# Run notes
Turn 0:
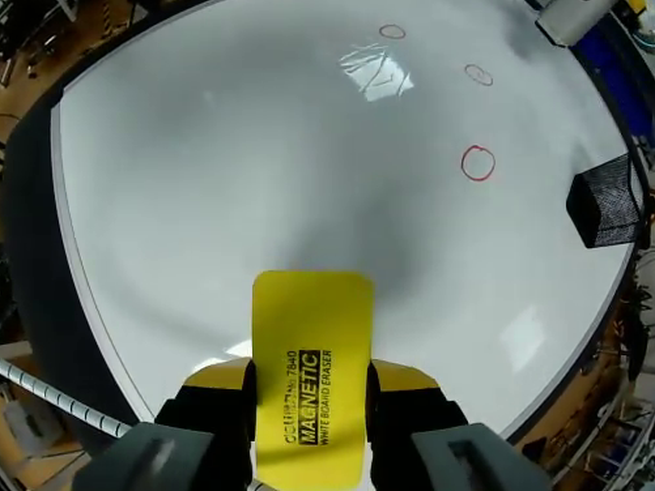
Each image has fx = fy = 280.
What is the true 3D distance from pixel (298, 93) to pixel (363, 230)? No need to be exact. 12 centimeters
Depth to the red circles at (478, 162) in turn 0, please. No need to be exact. 21 centimeters
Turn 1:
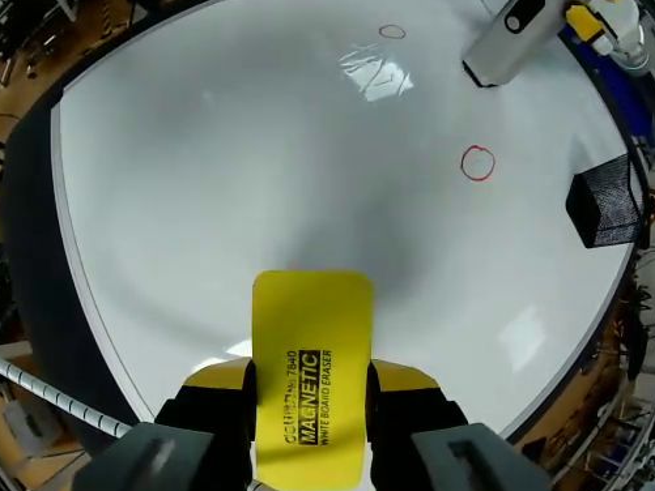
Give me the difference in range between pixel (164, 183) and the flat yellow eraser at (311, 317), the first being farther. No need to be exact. 8 centimeters
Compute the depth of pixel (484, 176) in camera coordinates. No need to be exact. 21 centimeters
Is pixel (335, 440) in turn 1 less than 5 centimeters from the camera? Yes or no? no
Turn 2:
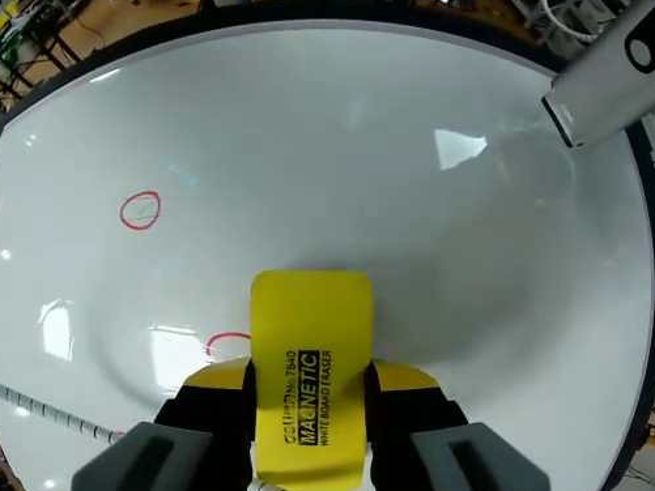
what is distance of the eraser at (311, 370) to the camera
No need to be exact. 9 centimeters
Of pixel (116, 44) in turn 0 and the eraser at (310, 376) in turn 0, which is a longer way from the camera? pixel (116, 44) in turn 0
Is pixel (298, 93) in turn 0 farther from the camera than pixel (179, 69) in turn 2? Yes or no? yes
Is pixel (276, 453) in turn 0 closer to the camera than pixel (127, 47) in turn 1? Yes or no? yes
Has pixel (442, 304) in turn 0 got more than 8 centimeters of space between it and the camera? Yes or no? yes
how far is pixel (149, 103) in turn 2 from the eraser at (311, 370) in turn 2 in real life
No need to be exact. 20 centimeters
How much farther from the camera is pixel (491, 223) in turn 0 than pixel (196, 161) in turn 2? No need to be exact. 7 centimeters
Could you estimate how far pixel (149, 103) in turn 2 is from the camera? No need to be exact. 15 centimeters
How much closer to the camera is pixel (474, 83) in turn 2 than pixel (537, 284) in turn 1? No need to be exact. 5 centimeters
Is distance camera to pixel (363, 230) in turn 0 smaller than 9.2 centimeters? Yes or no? no
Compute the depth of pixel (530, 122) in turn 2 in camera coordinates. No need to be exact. 15 centimeters
